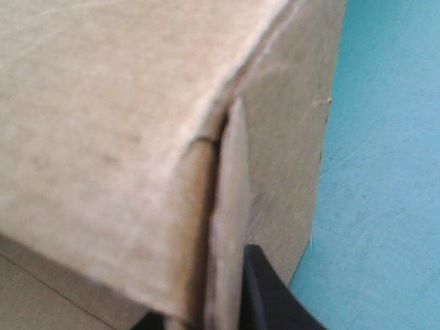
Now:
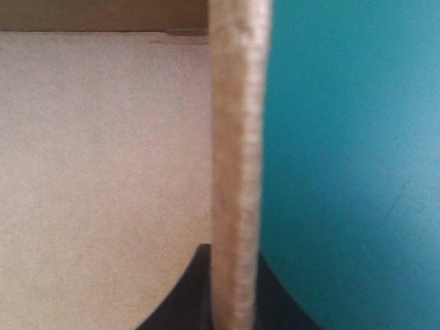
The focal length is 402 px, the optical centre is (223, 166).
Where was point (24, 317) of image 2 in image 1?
out of view
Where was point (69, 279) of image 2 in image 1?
out of view
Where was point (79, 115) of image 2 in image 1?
out of view
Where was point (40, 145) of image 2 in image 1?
out of view
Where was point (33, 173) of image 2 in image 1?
out of view
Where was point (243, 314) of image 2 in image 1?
moved
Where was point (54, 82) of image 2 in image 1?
out of view
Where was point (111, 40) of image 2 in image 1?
out of view
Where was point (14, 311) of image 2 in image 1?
out of view
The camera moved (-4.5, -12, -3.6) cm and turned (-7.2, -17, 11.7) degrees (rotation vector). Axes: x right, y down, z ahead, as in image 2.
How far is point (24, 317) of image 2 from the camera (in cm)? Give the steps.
Same point in image 1: out of view, so can't triangulate
Estimated depth: about 19.0 cm
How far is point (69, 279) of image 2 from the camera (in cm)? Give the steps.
Same point in image 1: out of view, so can't triangulate
Estimated depth: about 18.4 cm
